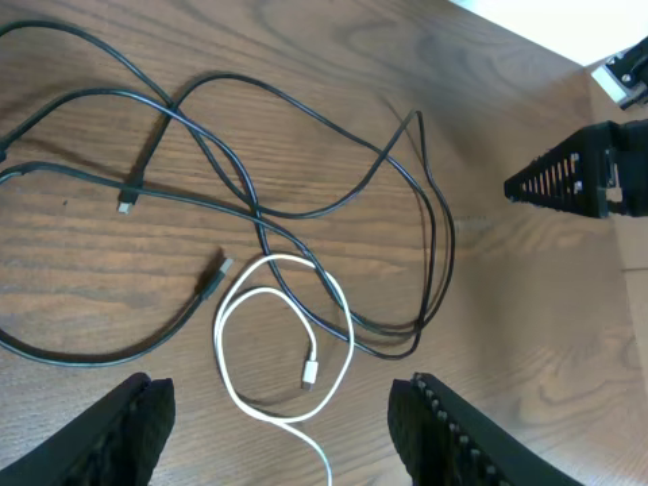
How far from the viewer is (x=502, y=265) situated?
602mm

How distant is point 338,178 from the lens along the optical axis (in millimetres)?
422

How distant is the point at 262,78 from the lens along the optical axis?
379mm

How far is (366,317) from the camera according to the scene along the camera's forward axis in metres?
0.419

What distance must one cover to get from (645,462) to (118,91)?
1024mm

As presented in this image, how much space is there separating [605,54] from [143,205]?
37.60 inches

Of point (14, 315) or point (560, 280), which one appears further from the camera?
point (560, 280)

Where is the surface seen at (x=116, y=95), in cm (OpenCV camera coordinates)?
(-13.9, -9.9, 28.1)

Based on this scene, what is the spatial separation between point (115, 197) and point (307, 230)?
0.537 feet

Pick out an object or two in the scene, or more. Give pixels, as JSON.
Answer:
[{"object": "white cable", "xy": [309, 370]}]

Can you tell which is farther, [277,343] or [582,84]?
[582,84]

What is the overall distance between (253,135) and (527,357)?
47.7cm

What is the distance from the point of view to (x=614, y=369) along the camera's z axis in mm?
802

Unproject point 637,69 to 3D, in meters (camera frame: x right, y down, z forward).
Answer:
(0.235, -0.131, 0.350)

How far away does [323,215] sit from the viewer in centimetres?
40.2

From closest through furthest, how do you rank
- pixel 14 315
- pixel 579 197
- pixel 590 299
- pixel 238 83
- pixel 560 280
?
pixel 14 315 < pixel 579 197 < pixel 238 83 < pixel 560 280 < pixel 590 299

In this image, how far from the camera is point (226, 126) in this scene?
13.64 inches

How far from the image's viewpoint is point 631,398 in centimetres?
83.3
